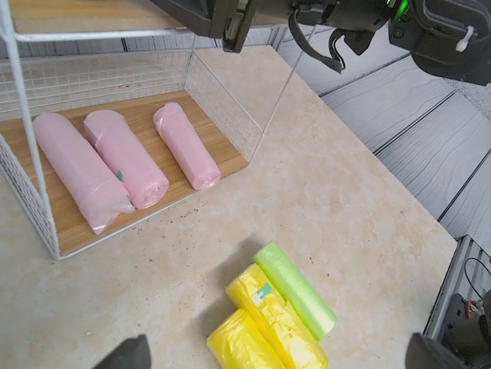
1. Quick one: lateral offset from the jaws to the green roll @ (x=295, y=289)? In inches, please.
right: 1.2 inches
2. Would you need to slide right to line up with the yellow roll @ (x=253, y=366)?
no
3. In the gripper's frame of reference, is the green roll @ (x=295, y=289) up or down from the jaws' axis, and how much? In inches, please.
down: 7.1 inches
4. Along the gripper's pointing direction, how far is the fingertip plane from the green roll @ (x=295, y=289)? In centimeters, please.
19.9 centimeters
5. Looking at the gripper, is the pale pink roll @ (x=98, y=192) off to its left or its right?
left
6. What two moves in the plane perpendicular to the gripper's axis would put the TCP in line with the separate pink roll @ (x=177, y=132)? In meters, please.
left: 0.133 meters and down: 0.033 meters
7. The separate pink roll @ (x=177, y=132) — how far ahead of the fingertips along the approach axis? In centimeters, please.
33.2 centimeters
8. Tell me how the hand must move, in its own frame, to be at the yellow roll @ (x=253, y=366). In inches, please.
left: 0.7 inches, down: 7.6 inches and forward: 4.6 inches
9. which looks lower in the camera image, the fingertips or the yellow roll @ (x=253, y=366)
the yellow roll @ (x=253, y=366)
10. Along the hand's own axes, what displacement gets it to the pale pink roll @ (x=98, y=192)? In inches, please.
left: 7.3 inches, down: 2.2 inches and forward: 8.1 inches
